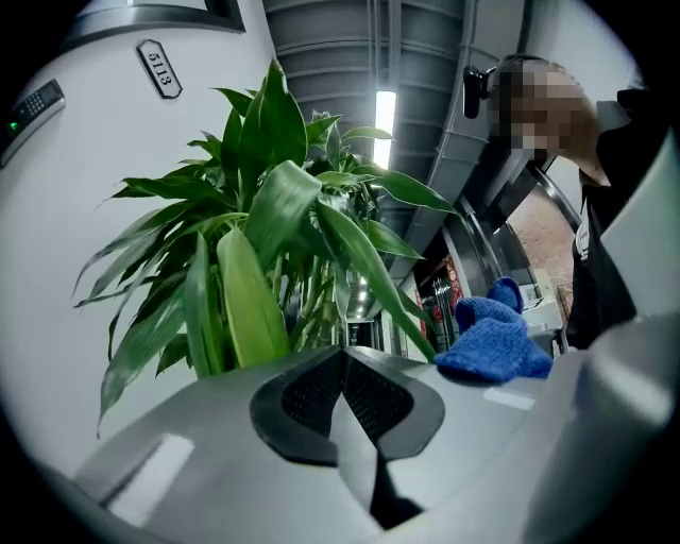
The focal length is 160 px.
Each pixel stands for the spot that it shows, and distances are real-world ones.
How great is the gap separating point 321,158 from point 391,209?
2646mm

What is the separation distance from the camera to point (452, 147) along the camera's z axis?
4.309 ft

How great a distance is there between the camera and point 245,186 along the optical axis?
0.241 metres

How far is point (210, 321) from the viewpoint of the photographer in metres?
0.088

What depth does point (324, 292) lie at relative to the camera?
263 millimetres

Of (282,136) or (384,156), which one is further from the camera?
(384,156)

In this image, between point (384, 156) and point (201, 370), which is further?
point (384, 156)

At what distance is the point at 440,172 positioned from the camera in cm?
163.9

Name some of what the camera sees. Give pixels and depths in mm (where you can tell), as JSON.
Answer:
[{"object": "pale leaf", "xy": [250, 309], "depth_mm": 82}, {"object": "cloth", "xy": [494, 341]}]

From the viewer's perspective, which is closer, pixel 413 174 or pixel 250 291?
pixel 250 291

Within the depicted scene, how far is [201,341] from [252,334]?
0.138 feet

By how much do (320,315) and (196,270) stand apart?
7.57 inches

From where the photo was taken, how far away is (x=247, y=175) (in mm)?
232

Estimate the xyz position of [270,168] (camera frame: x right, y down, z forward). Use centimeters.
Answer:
(-11.5, -17.2, 23.3)

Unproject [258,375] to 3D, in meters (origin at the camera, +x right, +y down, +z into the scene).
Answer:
(-0.037, 0.049, 0.063)

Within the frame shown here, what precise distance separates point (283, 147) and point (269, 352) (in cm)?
25.1

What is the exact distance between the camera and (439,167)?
157.9 cm

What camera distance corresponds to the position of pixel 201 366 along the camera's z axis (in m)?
0.076
